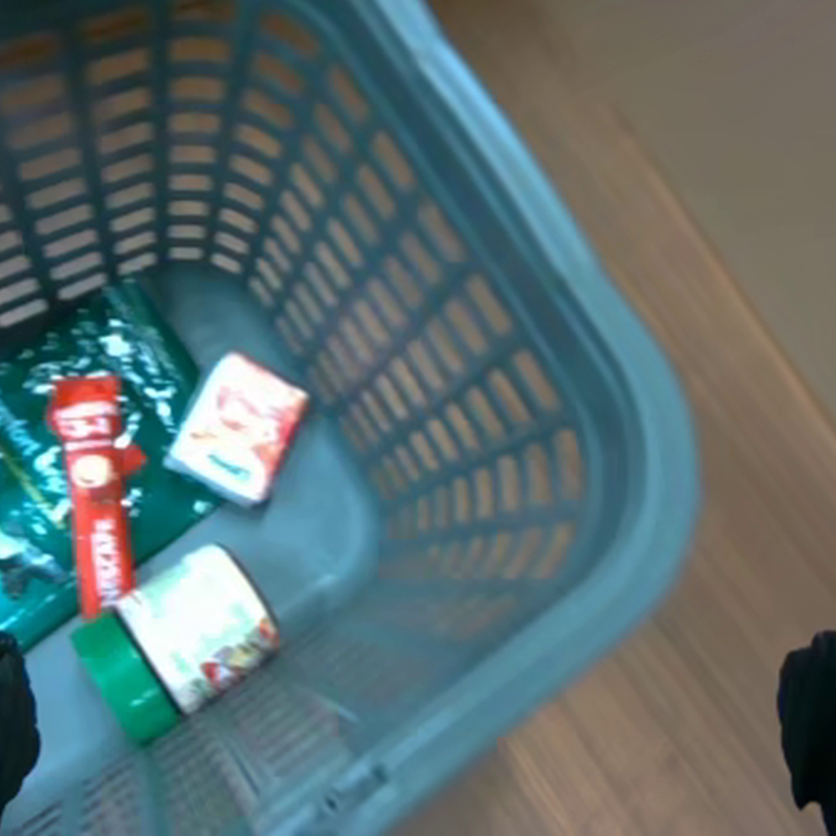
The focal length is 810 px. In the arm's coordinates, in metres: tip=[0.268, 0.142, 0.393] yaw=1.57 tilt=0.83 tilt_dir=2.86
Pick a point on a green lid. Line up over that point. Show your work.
Green lid: pixel (107, 651)
Where the gripper would land: (224, 669)
Gap right in the image ≈ -0.054 m
Gap up in the image ≈ 0.008 m
Image right, in the arm's axes = (cos(yaw), sin(yaw)) = (cos(1.57), sin(1.57)) = (0.001, 1.000)
Image up, in the arm's axes = (-sin(yaw), cos(yaw)) = (-1.000, 0.001)
Move = gap right * image right + gap up * image up = -0.054 * (0.001, 1.000) + 0.008 * (-1.000, 0.001) = (-0.008, -0.054) m
New position = tip + move = (0.268, 0.142) + (-0.008, -0.054) = (0.260, 0.088) m
Distance to move = sqrt((-0.008)^2 + (-0.054)^2) = 0.055 m
Already lined up (within 0.02 m)? 0.055 >= 0.02, so no
